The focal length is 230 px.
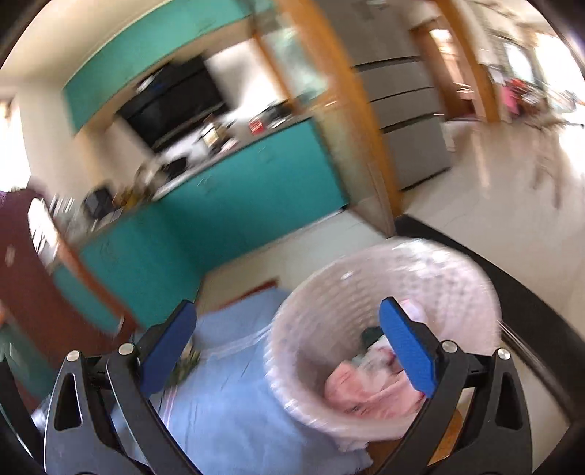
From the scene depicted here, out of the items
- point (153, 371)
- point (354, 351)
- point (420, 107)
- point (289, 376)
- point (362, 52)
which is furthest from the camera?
point (420, 107)

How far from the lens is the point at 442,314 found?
28.2 cm

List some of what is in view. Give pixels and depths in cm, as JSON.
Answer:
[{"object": "grey refrigerator", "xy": [402, 109], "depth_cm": 129.4}]

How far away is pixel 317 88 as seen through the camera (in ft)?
3.562

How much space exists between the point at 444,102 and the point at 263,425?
4.455 metres

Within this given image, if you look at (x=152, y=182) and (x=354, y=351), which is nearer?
(x=354, y=351)

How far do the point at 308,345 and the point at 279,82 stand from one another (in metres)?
2.015

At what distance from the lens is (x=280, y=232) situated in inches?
67.03

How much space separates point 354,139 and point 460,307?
974 millimetres

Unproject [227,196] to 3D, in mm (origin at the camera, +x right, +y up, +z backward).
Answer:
(-442, 287, -1541)

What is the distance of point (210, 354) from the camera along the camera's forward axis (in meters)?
0.352

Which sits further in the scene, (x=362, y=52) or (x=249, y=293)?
(x=362, y=52)

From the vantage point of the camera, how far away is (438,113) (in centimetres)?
132.7

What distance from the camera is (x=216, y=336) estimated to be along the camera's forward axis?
389 mm

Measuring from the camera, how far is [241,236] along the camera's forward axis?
5.469ft

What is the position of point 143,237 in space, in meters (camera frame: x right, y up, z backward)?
(-0.882, 0.000, -1.162)

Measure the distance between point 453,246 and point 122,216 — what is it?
172.4cm

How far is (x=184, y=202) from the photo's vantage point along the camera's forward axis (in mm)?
1501
